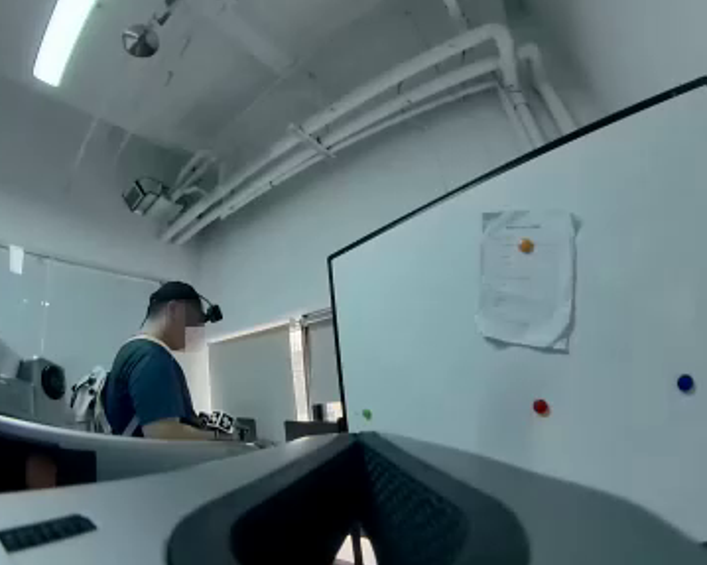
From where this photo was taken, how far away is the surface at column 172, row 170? ~119.9 inches
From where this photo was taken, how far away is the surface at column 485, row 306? ~25.5 inches
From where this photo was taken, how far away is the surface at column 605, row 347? ~17.9 inches
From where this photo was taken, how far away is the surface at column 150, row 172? ~112.1 inches
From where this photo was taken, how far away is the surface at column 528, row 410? ~21.2 inches
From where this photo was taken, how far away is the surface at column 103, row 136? ~96.2 inches
